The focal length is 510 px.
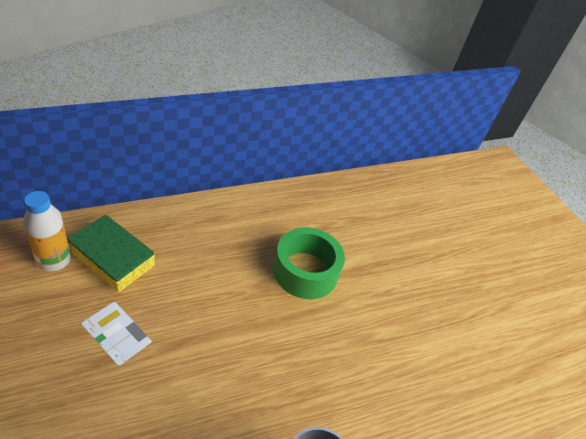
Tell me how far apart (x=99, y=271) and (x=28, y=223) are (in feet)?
0.385

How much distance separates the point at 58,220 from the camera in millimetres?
687

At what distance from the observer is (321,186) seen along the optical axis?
960 mm

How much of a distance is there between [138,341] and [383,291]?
37.7cm

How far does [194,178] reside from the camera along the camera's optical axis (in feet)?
3.189

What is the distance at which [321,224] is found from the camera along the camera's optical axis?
89.2 cm

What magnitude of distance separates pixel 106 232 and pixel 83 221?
0.074m

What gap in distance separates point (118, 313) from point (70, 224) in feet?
0.624

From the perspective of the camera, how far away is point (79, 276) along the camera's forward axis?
2.418 ft

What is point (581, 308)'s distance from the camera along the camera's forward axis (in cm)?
85.9

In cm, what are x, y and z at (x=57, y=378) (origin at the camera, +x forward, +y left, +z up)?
(63.1, 29.6, -20.0)

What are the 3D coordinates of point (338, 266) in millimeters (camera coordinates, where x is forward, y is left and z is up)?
(770, -68, -70)

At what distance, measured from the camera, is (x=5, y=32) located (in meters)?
2.368

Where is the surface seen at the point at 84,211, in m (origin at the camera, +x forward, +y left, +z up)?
(0.823, 0.341, 0.013)

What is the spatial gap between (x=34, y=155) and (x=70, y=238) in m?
0.168

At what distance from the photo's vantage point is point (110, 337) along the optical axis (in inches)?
26.74

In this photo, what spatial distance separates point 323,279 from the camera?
749 millimetres
